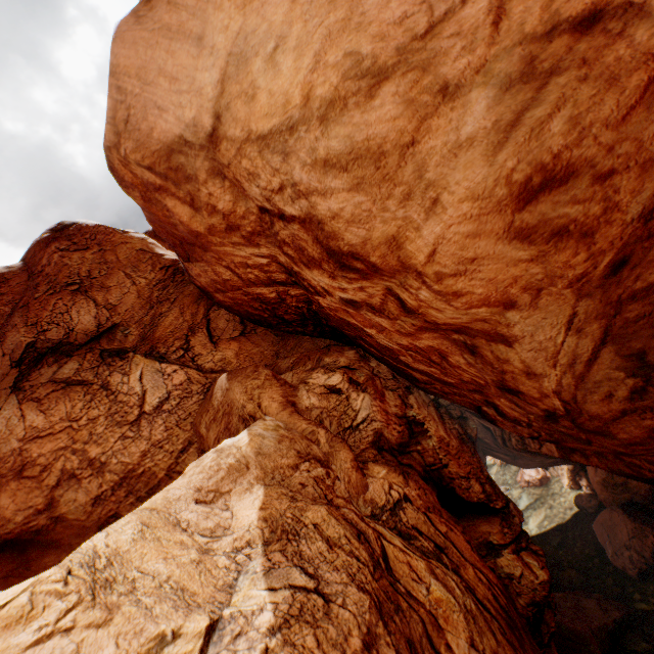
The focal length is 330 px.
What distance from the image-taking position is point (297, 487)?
8.90m

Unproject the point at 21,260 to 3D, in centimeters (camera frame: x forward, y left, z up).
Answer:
(1997, 1863, 409)

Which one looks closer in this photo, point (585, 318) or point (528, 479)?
point (585, 318)

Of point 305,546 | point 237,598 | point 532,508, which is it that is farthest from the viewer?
point 532,508

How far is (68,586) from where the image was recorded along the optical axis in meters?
5.98

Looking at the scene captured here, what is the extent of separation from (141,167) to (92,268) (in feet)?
39.1

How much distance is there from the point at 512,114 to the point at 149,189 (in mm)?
10406

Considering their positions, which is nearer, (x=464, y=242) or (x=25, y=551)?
(x=464, y=242)

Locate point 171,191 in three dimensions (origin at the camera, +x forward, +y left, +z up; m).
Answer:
(10.65, 5.07, 4.41)

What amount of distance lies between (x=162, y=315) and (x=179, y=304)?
114 centimetres

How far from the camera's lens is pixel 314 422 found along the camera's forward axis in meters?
11.5

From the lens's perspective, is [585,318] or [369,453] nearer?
[585,318]

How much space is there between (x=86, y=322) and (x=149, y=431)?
7898 millimetres

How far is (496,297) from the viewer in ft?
26.0

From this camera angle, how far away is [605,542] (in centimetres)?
2102

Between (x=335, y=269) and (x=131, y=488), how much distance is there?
38.3 ft

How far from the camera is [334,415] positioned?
1261cm

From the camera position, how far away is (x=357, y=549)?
7086mm

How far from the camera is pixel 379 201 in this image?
7520mm

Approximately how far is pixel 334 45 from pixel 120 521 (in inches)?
450

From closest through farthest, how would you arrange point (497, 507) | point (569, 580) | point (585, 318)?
point (585, 318), point (497, 507), point (569, 580)

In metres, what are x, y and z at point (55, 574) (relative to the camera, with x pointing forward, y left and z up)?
(6.10, 5.06, -4.62)

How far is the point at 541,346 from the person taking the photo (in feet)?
27.1
